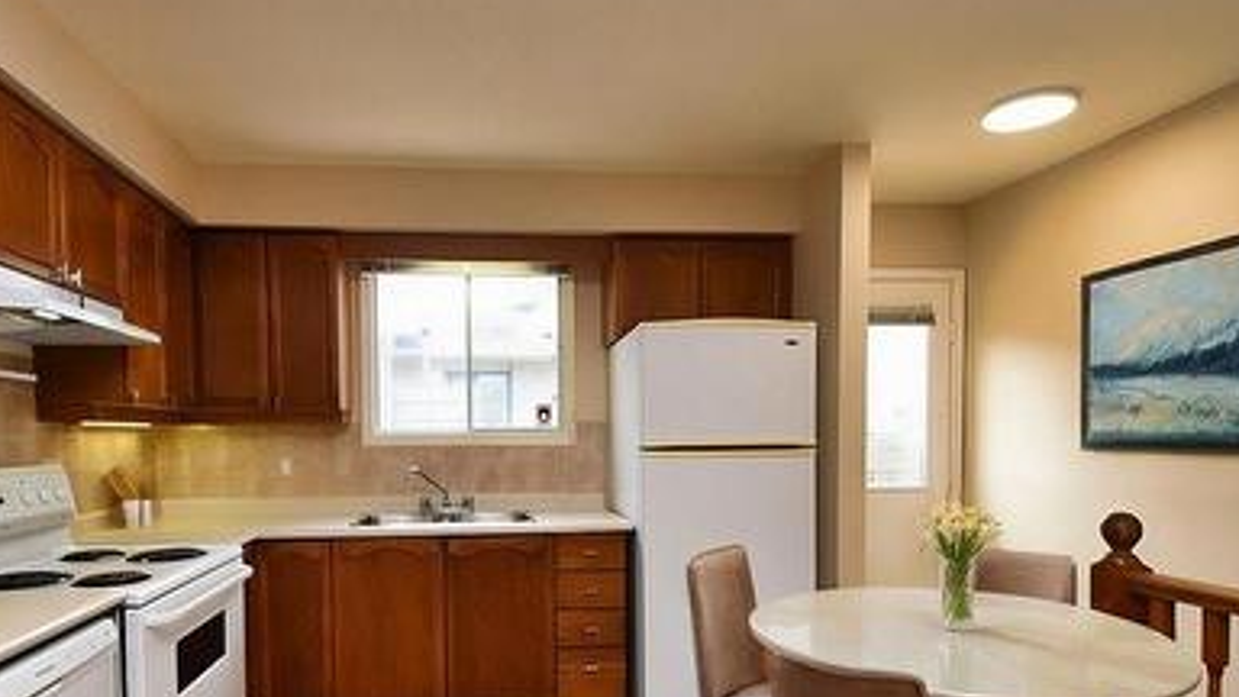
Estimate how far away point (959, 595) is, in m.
1.965
